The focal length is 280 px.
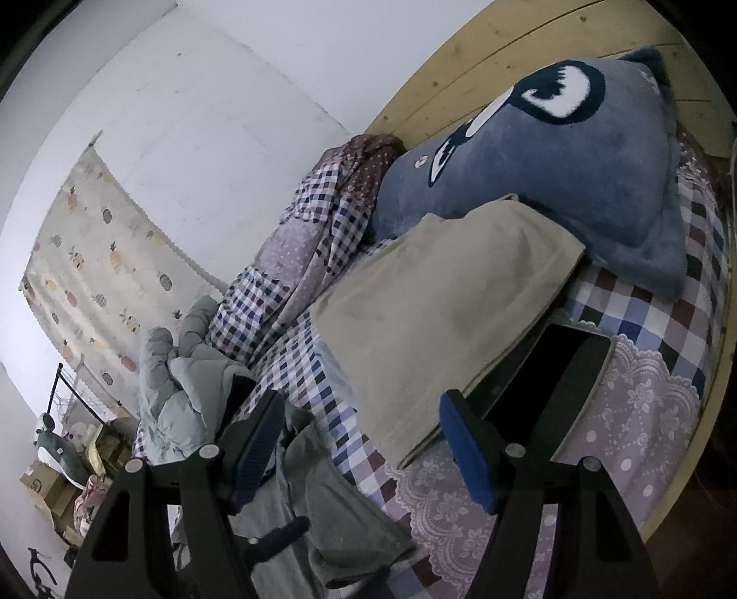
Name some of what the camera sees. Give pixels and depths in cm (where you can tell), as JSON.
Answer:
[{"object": "tablet", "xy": [544, 387], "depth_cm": 19.6}, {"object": "pineapple-print curtain", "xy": [102, 267]}, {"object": "white wall", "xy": [194, 92]}, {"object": "beige cloth", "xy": [438, 323], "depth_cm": 22.4}, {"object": "grey-green garment", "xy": [323, 507], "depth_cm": 25.8}, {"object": "cushion", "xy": [553, 175], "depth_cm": 21.1}]

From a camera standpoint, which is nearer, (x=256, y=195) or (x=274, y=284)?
(x=274, y=284)

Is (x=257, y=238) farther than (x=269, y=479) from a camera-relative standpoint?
Yes

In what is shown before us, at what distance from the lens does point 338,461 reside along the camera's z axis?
1.042ft

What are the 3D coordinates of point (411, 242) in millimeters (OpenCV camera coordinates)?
(72, -117, 413)

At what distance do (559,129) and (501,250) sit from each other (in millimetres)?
156

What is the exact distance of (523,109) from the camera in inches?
8.78

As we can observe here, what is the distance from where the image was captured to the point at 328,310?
0.430 m

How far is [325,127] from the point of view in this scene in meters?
1.225

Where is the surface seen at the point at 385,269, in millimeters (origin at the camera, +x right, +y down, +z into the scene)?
(32, -73, 405)

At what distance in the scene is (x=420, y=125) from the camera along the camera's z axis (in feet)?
2.507

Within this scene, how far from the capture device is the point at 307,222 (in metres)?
0.905

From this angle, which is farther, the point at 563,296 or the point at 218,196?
the point at 218,196

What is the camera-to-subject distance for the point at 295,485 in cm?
31.7

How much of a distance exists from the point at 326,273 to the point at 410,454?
823 mm

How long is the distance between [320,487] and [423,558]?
164 mm

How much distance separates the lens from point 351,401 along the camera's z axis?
40.8 cm

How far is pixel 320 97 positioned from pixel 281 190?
55.2 cm
